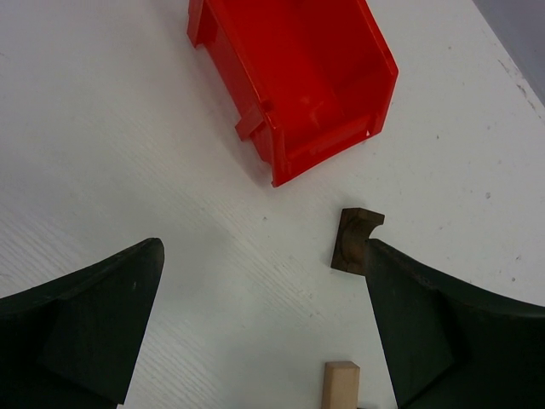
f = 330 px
> Let me know the depth of the dark arch block at (351, 240). [inches] No need to be exact.
~12 inches
> From where the camera stands, is pixel (501, 136) or the red bin at (294, 77) closer?
the red bin at (294, 77)
> Seen from the camera, which is farther off, pixel (74, 115) or pixel (225, 95)?
pixel (225, 95)
> Ranking pixel (94, 349) and pixel (463, 220) by distance from the camera, which comes out farther?
pixel (463, 220)
> Work out how far pixel (446, 142) is from the camera's viewpoint. [inches] No need to be exact.
~15 inches
> What's the distance to pixel (494, 239) from the camera position? [inches] No need to be exact.
~16 inches
> Kindly provide the distance between the red bin at (294, 77) and the dark arch block at (351, 240). [inches] No need to be exact.
~6 inches
